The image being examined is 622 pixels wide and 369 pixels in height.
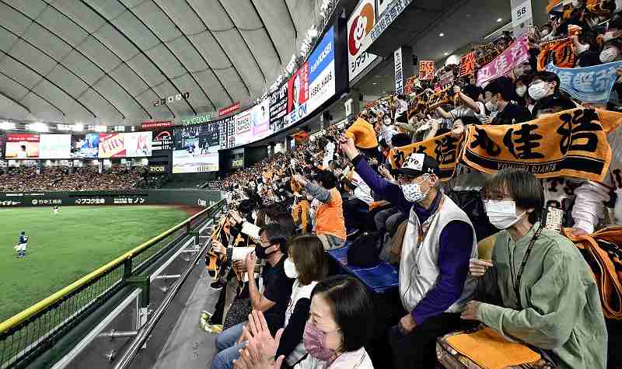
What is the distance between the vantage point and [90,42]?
29453mm

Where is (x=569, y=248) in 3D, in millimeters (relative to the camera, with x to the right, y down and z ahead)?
(1177, 294, 1316)

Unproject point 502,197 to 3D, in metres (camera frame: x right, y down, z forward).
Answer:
(1.03, 0.07, 1.55)

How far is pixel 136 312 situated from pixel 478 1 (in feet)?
34.1

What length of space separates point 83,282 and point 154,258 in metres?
1.90

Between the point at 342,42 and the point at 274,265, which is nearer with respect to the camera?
the point at 274,265

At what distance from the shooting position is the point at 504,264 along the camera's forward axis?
5.16 feet

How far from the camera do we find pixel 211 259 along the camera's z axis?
4418 millimetres

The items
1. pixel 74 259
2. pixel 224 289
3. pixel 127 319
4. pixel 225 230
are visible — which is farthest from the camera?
pixel 74 259

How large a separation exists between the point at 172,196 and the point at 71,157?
23792mm

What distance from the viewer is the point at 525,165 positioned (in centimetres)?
230

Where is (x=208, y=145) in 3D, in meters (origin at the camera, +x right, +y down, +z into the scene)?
(-12.82, -4.88, 36.28)

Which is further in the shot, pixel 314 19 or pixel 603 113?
pixel 314 19

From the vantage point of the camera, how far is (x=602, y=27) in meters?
3.34

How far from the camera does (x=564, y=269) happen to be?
1.27 m

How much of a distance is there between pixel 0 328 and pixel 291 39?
23828 mm

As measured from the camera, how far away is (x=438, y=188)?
2055 mm

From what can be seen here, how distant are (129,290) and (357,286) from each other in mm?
3028

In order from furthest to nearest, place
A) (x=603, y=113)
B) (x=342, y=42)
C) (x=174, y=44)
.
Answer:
(x=174, y=44)
(x=342, y=42)
(x=603, y=113)

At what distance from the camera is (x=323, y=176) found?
390 centimetres

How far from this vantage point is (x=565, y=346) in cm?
129

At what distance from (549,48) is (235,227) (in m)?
5.10
